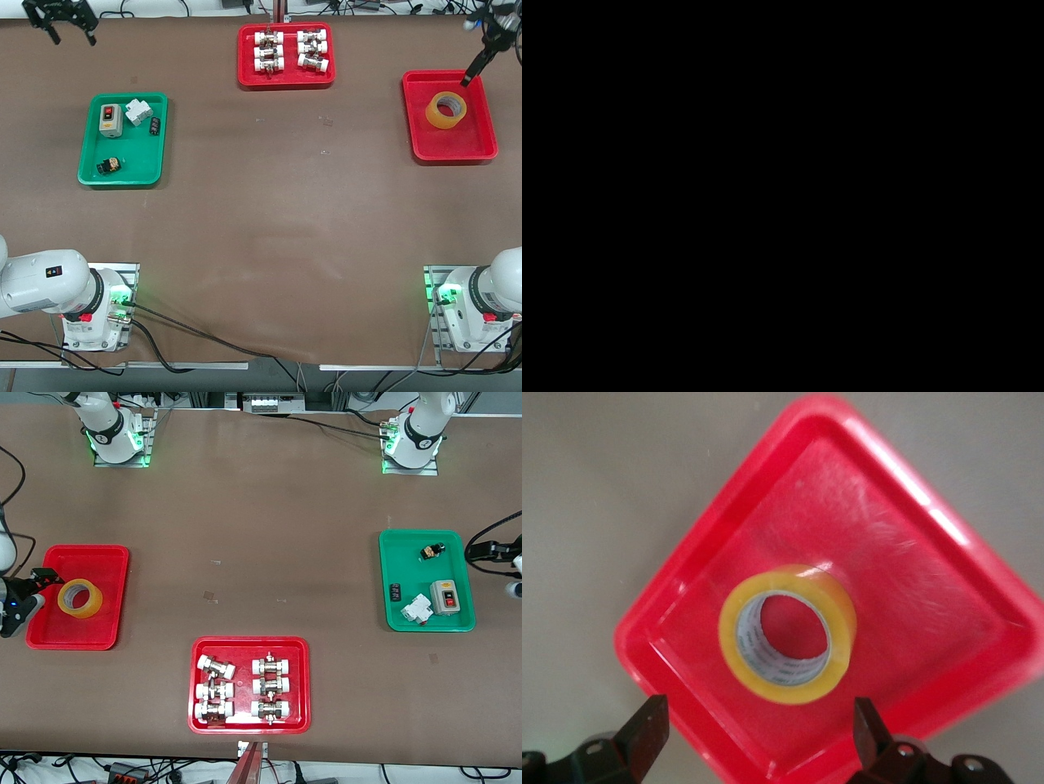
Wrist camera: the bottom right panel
> the tray at 685,588 or the tape at 787,634 closer to fingers
Measured against the tray at 685,588 and the tape at 787,634, the gripper tips sit closer to the tape.
